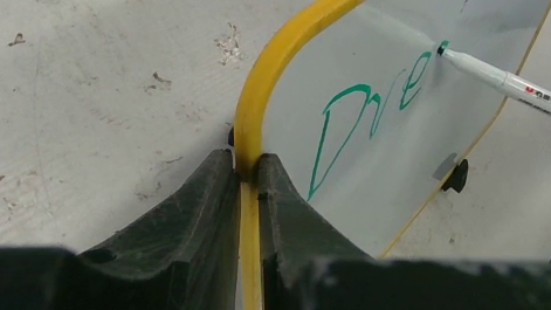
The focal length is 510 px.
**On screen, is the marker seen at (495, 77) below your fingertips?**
no

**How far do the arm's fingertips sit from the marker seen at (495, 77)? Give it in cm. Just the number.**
14

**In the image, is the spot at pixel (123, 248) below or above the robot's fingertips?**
below

